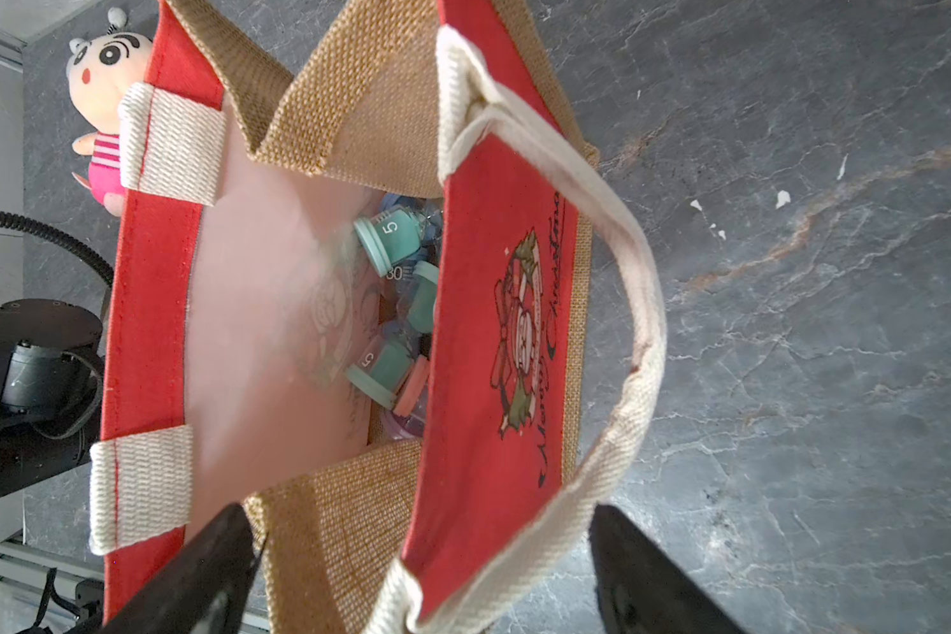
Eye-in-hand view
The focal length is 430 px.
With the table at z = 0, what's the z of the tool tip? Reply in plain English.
To bring its tips level with the table, the hand must descend 25.4 cm.
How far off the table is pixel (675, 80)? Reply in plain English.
Relative to the table, the height of pixel (675, 80) is 0.0 cm.
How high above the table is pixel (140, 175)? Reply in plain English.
Measured up from the table, pixel (140, 175) is at 23.5 cm.
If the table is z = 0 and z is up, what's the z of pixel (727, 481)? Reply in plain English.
Relative to the table, the height of pixel (727, 481) is 0.0 cm.
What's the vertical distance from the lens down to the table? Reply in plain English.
The lens's height over the table is 34.4 cm.
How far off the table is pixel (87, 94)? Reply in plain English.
Relative to the table, the height of pixel (87, 94) is 8.9 cm.
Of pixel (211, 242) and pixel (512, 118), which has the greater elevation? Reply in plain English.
The one that's higher is pixel (512, 118).
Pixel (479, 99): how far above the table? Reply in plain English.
Relative to the table, the height of pixel (479, 99) is 23.9 cm.
